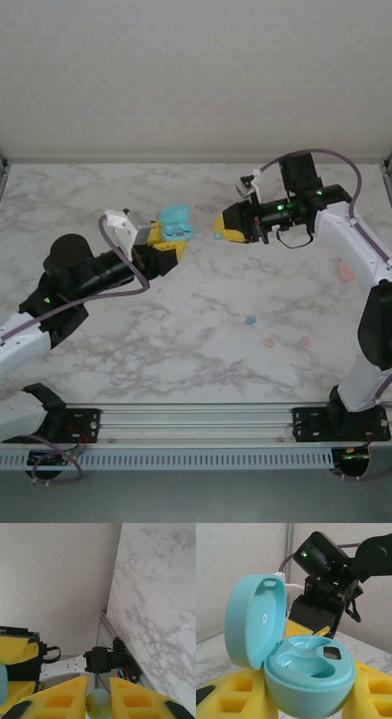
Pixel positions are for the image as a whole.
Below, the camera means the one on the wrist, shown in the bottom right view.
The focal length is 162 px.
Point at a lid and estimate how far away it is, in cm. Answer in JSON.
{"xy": [256, 625], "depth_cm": 7.8}
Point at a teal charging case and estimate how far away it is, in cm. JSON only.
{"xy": [309, 682], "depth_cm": 5.3}
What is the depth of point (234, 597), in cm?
5.3
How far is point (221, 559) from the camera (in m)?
0.545
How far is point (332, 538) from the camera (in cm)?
68.6
